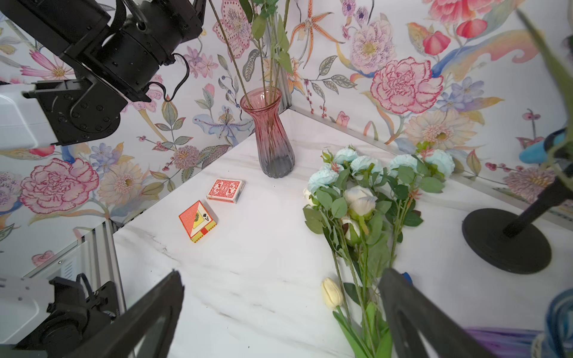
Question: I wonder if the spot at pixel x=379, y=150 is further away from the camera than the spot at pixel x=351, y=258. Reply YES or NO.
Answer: YES

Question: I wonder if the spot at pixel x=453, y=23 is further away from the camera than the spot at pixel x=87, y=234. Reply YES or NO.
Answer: NO

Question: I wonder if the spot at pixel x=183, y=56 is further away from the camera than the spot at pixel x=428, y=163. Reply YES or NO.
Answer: YES

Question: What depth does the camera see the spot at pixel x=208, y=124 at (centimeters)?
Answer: 70.2

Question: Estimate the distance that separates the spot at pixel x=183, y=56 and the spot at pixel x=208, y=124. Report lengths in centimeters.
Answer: 20.3

